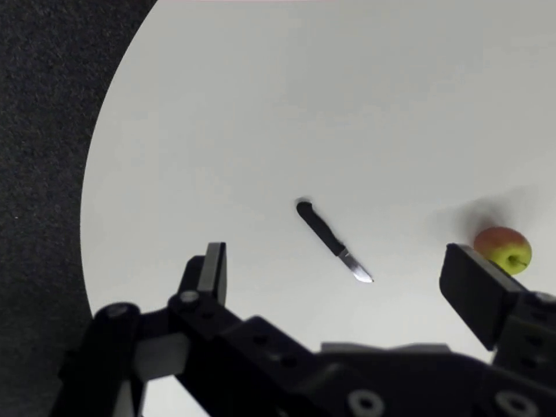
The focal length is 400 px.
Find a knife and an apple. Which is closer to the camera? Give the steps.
Knife: at (321, 228), depth ≈ 59.4 cm
Apple: at (504, 249), depth ≈ 53.2 cm
Comparison: 53.2 < 59.4
Closer: apple
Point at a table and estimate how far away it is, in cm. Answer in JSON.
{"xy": [214, 145], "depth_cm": 57.3}
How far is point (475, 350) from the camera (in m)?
0.65
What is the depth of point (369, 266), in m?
0.62
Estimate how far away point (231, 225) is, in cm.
60.9
